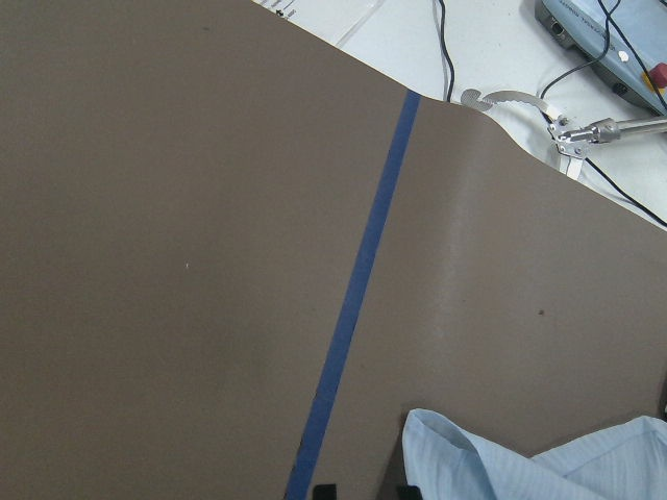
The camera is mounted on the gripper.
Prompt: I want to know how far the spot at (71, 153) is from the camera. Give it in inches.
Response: 9.1 inches.

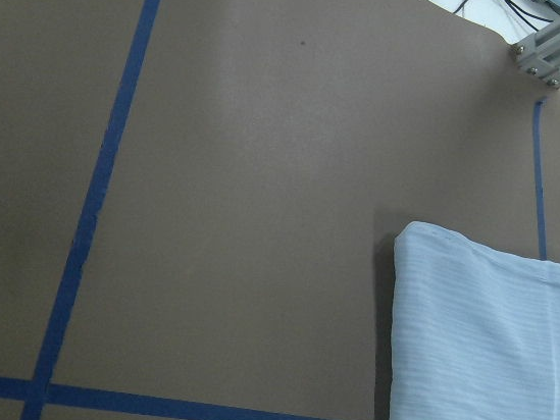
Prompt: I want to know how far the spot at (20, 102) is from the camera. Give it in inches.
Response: 10.9 inches.

